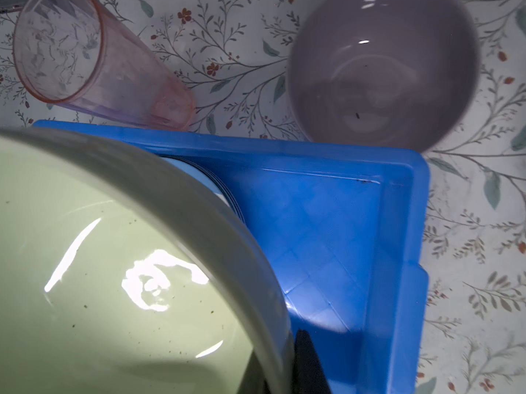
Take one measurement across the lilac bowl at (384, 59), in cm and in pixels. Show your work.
True span ≈ 15.6 cm
Opposite edges: (287, 70), (478, 70)
Span in the image = 478 - 287 = 191 px
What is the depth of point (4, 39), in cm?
37.2
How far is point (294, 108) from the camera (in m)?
0.23
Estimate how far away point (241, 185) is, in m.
0.30
